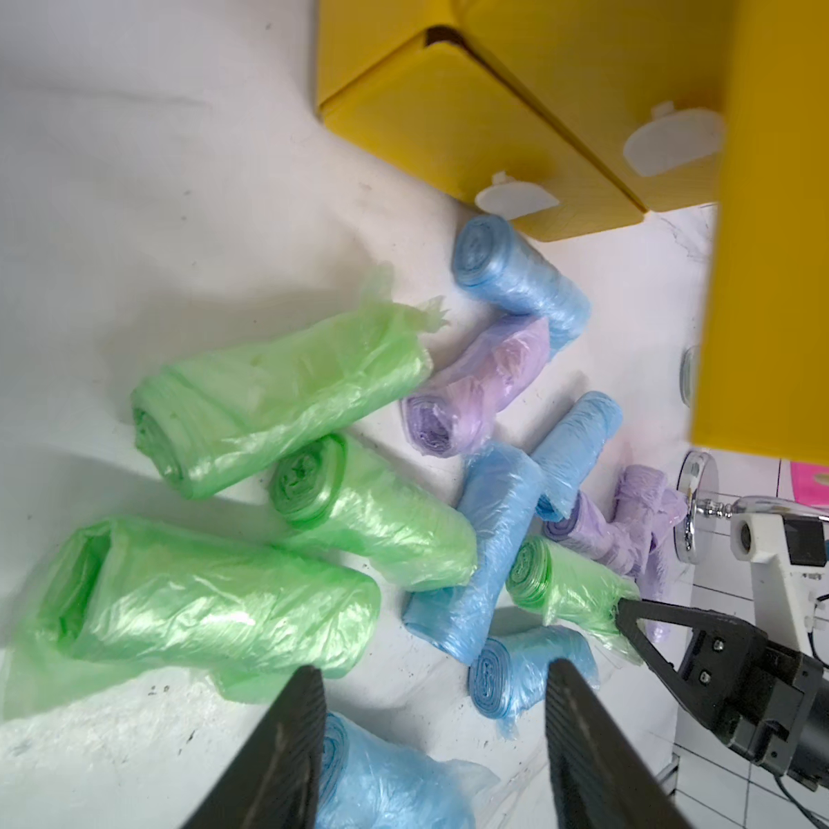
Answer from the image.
To center on the light blue crinkly plastic roll at (570, 450), the arm must translate right.
Only counting the approach direction, the light blue crinkly plastic roll at (570, 450) is forward of the fingertip plane by 21.7 centimetres.
The straight-line distance between the gripper tips and the green roll at (349, 508) is 8.3 centimetres.
